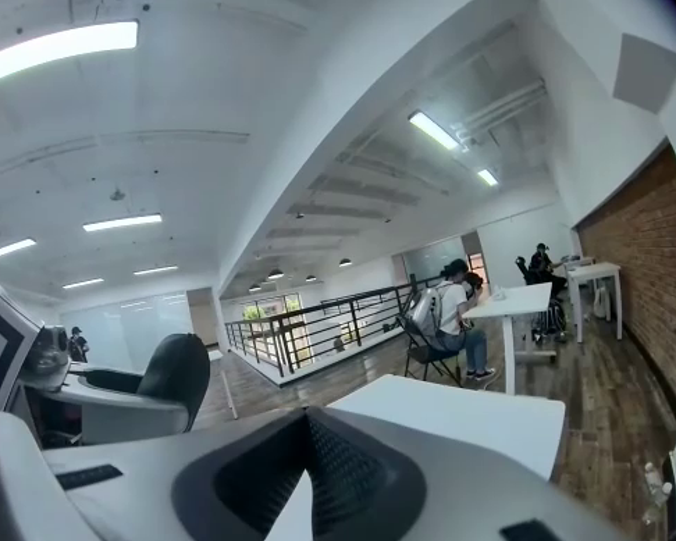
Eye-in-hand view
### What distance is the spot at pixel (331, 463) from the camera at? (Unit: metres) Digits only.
0.07

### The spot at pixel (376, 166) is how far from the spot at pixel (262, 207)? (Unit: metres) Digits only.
2.10

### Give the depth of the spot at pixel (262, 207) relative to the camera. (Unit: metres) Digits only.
2.09

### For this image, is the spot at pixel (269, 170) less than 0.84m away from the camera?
No

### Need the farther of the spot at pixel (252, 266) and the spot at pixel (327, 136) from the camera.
spot at pixel (252, 266)

